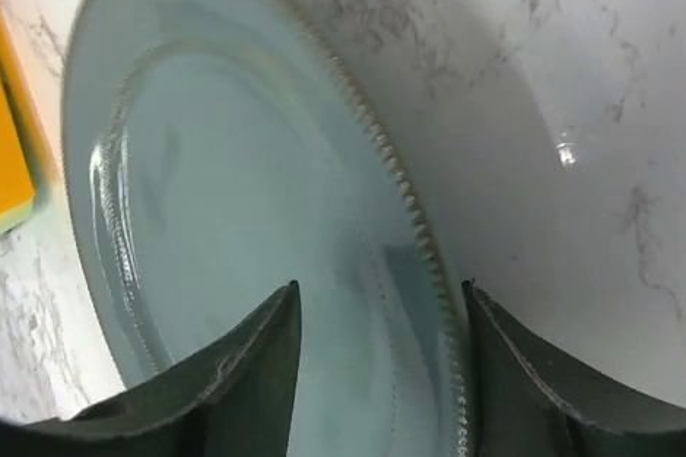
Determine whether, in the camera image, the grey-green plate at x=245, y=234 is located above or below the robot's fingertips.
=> above
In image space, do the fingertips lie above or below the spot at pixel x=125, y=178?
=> below
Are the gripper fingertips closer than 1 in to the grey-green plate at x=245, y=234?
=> nope
